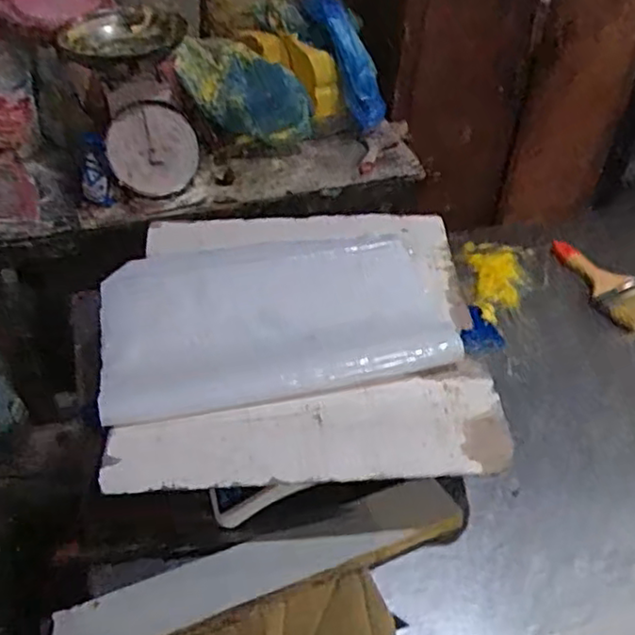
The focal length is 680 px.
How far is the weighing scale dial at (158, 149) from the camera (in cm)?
137.5
